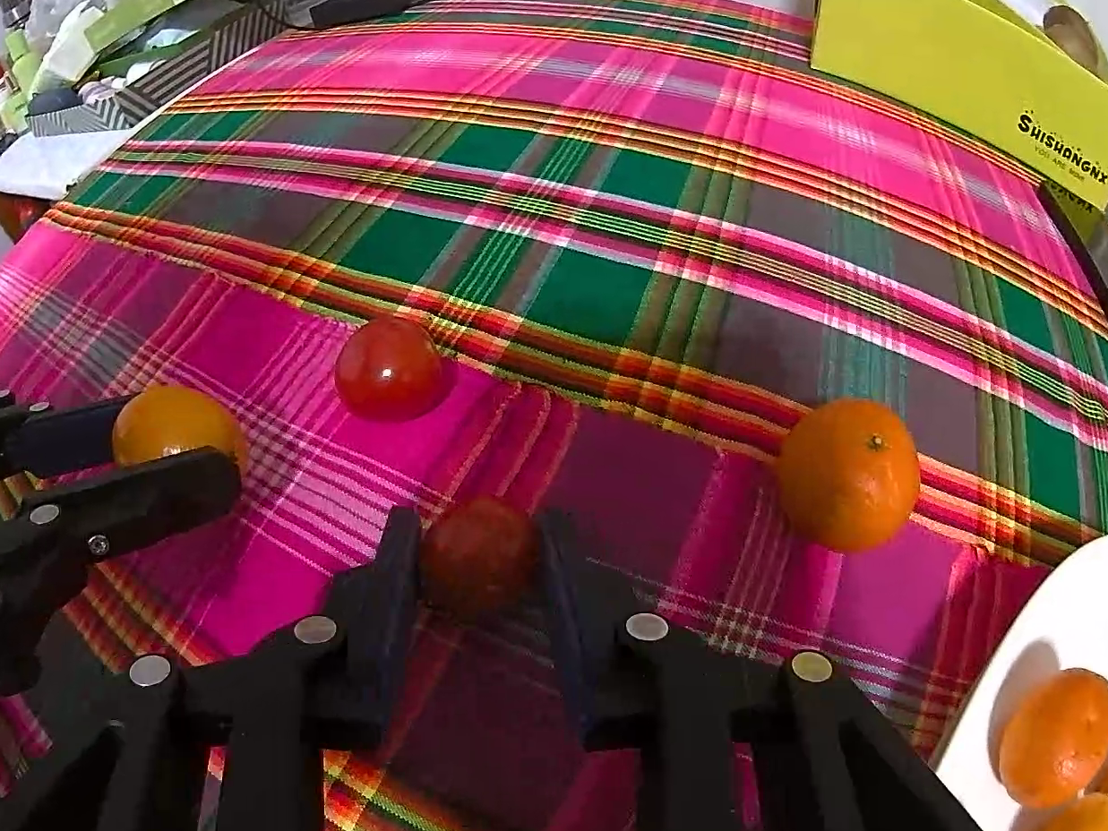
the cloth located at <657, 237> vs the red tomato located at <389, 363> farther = cloth
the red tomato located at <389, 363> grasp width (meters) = 0.029
